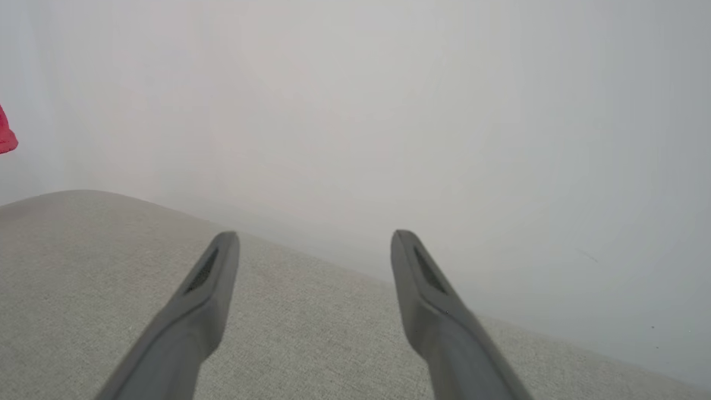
Between the surface at (42, 171) and the surface at (671, 55), the greater distance from the camera belongs to the surface at (42, 171).
From where the picture was taken, the surface at (448, 211) is about 46.9 centimetres away.
Measured from the camera, the surface at (272, 160) is 53.2 centimetres away.
The range from the camera to the surface at (501, 285) is 47.7 centimetres.
In this image, the depth of the surface at (287, 278) is roughly 38.5 centimetres.
The surface at (501, 285) and the surface at (671, 55) sit about 28.0 centimetres from each other.
